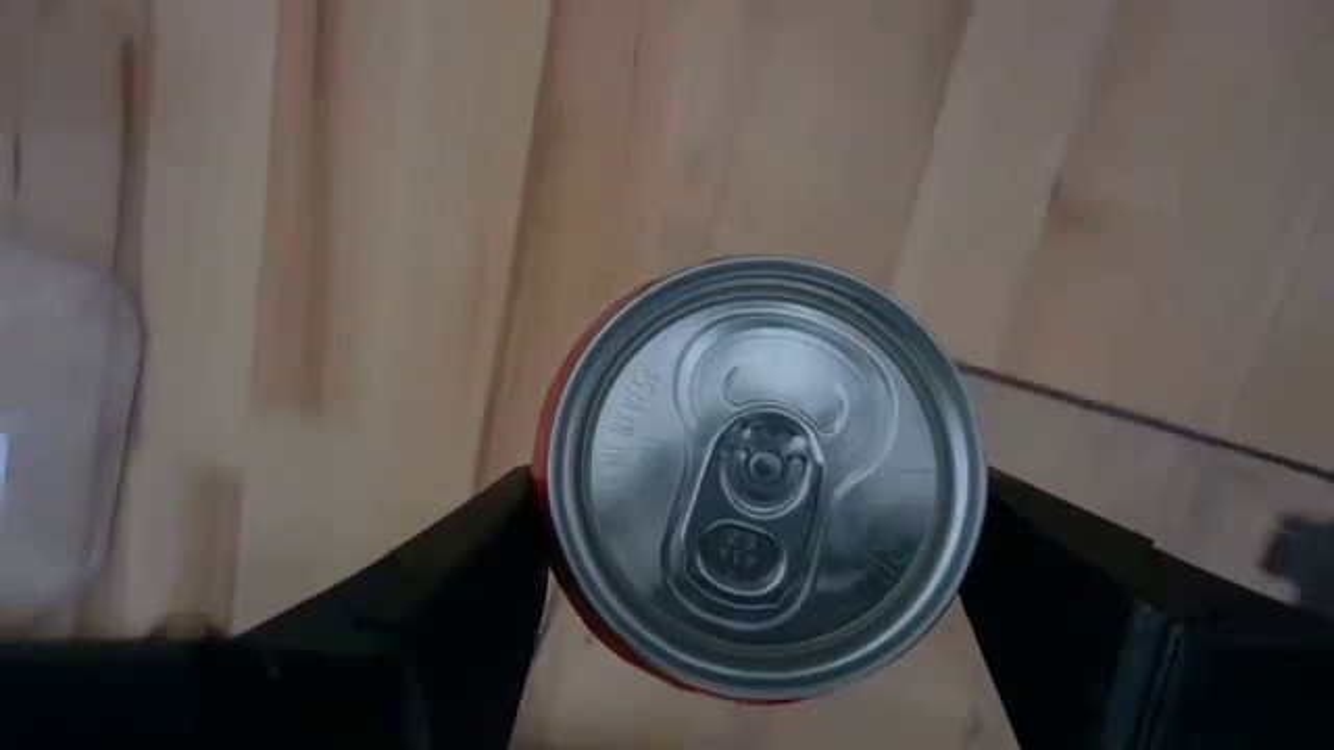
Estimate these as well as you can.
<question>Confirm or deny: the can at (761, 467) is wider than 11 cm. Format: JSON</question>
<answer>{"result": false}</answer>
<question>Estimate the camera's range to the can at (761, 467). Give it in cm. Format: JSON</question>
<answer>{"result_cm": 8.6}</answer>
